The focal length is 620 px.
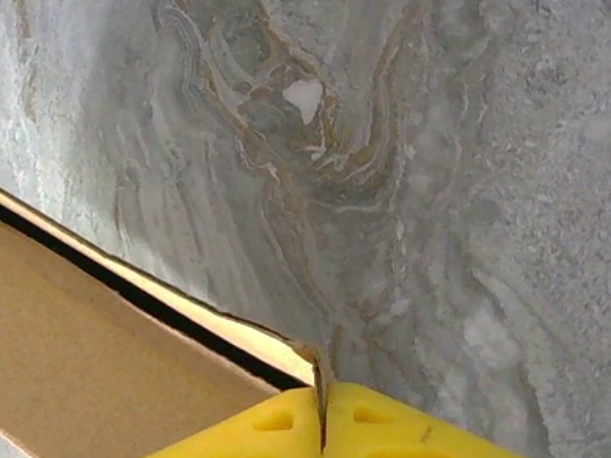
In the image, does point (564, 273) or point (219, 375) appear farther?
point (564, 273)

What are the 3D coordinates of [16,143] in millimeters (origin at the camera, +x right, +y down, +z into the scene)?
(-163, -48, 345)

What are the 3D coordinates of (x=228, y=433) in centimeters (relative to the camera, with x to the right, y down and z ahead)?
(-1.0, 2.5, 7.8)

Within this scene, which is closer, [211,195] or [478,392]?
[478,392]

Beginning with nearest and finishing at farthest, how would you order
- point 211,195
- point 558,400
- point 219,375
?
1. point 219,375
2. point 558,400
3. point 211,195

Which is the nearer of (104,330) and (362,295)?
(104,330)

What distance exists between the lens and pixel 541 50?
0.810 ft

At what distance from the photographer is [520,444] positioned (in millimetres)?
230

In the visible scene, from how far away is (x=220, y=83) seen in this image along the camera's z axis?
0.301 metres

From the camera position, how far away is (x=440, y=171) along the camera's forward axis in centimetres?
25.5

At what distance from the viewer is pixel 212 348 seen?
0.125 m

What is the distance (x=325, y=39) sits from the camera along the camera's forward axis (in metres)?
0.283

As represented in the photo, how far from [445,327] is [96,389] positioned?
152mm

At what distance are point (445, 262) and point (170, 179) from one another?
0.460 feet

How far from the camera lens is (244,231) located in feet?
0.934

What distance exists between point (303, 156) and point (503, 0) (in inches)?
4.33

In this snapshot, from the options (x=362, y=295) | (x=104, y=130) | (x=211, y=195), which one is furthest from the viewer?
(x=104, y=130)

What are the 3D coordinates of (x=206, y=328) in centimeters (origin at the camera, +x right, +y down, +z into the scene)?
(-1.9, 1.9, 12.3)

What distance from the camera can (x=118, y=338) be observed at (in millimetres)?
133

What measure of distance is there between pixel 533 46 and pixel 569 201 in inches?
2.64

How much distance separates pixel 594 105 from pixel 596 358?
97 millimetres

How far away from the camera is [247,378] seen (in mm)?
120

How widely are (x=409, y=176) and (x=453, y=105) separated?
35 millimetres
